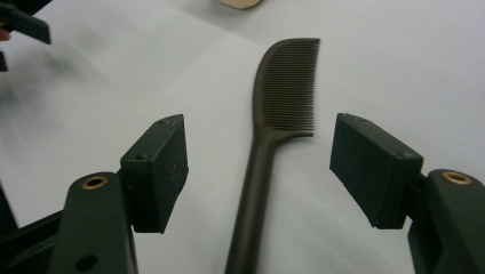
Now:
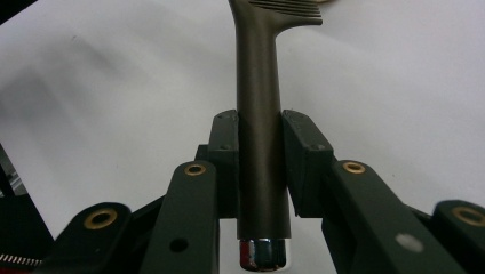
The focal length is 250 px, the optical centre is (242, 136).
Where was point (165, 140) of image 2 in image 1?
[107, 138]
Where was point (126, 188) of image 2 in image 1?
[74, 178]
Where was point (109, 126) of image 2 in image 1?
[68, 128]
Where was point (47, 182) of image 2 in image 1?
[17, 176]
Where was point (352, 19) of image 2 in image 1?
[270, 22]
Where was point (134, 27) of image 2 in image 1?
[97, 41]
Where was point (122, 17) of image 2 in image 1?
[90, 33]
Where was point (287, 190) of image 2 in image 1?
on the gripper
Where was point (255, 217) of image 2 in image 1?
moved
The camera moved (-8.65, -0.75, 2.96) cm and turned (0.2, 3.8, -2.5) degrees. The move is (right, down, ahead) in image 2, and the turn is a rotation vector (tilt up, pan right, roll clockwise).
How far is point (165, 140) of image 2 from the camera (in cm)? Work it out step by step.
Same point in image 1: (107, 138)
Lens distortion: small
Corrected for the turn = (107, 138) rotated by (-0.2, -3.8, 2.5) degrees = (85, 132)
Parallax in x = 85 - 165 = -80 px
Pixels from centre = 85 - 242 = -157 px
Depth = (focal length × move right - pixels from centre × move ahead) / parallax = (250 × (-8.65) - (-157) × 2.96) / (-80) = (-2162.5 - (-464.72)) / (-80) = -1697.78 / (-80) = 21.2 cm
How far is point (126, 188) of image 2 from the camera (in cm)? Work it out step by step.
Same point in image 1: (74, 178)
Lens distortion: small
Corrected for the turn = (74, 178) rotated by (-0.2, -3.8, 2.5) degrees = (47, 173)
Parallax in x = 47 - 126 = -79 px
Pixels from centre = 47 - 242 = -195 px
Depth = (focal length × move right - pixels from centre × move ahead) / parallax = (250 × (-8.65) - (-195) × 2.96) / (-79) = (-2162.5 - (-577.2)) / (-79) = -1585.3 / (-79) = 20.1 cm
